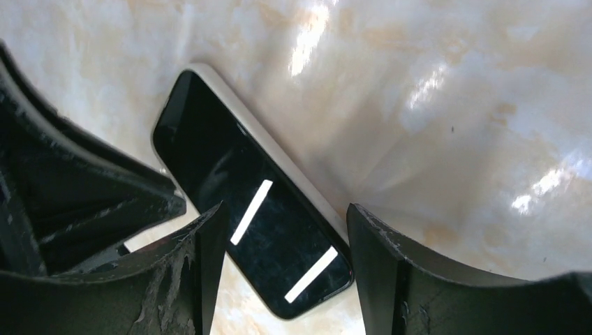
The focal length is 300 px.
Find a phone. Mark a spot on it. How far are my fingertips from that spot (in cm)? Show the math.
Where the fingertips would meet: pixel (288, 211), depth ≈ 14.9 cm
Phone: pixel (229, 165), depth ≈ 16.9 cm
Ahead = object depth - fingertip depth = 16.9 - 14.9 = 2.0 cm
Right of the fingertips ≈ -3.4 cm
Down from the fingertips ≈ -2.3 cm
Total distance = sqrt(ahead^2 + right^2 + down^2) = sqrt(2.0^2 + (-3.4)^2 + (-2.3)^2) = 4.6 cm
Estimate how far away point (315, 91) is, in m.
0.146
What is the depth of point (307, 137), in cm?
15.5
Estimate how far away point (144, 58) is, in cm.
20.0
